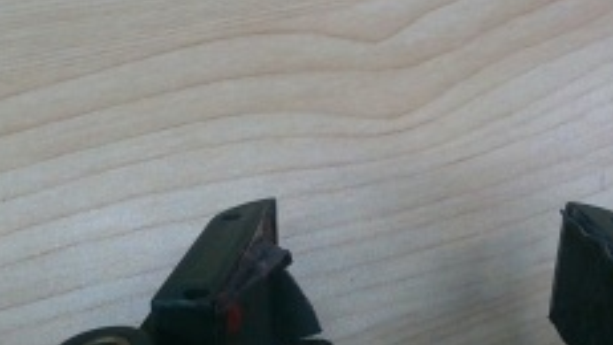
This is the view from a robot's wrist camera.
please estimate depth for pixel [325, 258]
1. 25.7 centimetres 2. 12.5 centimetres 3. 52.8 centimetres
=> 2.
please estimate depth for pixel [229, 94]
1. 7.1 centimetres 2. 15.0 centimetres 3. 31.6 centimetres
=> 2.
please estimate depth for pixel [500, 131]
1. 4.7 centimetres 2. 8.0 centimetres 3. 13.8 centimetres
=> 3.
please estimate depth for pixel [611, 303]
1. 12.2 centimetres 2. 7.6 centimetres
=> 2.
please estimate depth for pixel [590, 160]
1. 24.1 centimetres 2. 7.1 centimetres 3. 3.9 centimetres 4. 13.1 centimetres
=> 4.
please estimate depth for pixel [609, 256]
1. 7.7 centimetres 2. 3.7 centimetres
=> 1.
